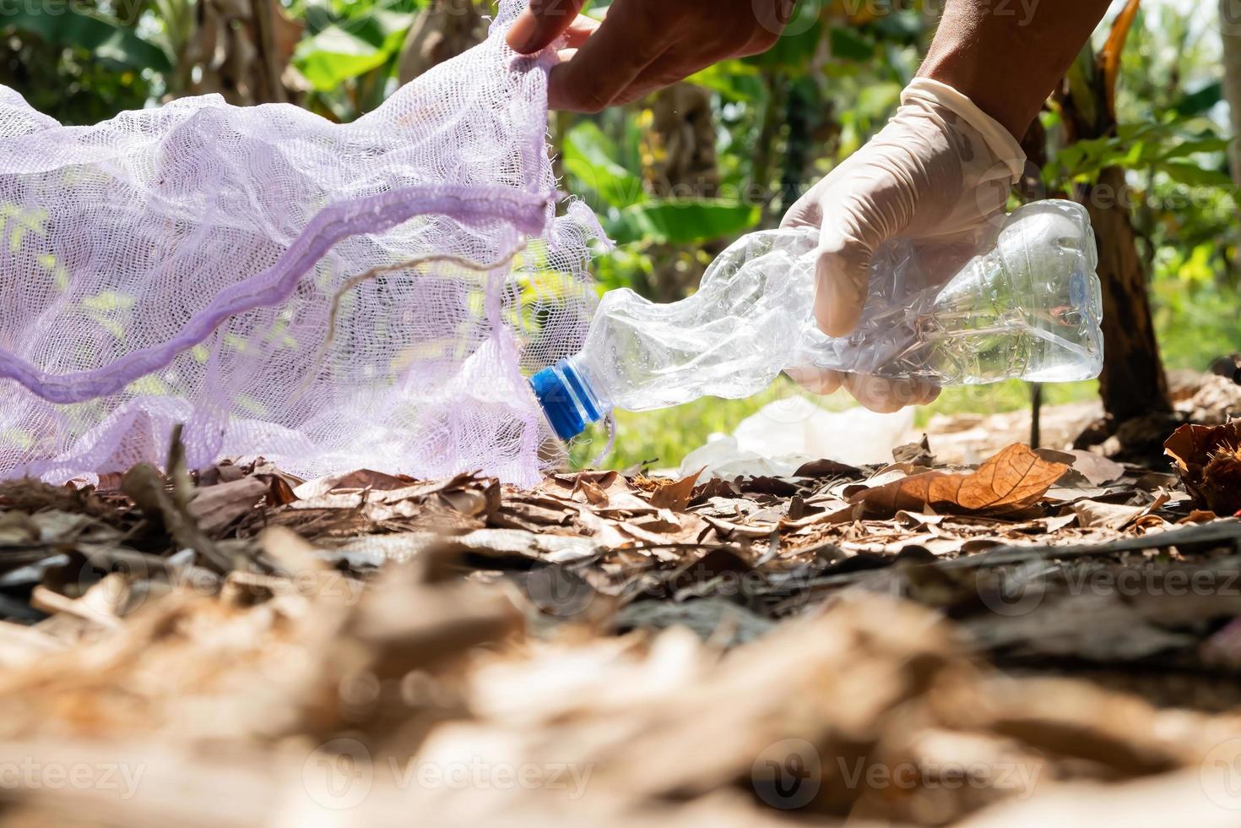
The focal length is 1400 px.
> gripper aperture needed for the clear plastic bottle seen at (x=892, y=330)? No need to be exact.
62 mm
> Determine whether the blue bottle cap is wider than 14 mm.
Yes
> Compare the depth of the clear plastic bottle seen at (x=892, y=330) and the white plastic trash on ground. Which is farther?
The white plastic trash on ground
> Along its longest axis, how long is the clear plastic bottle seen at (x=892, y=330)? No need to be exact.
245 mm
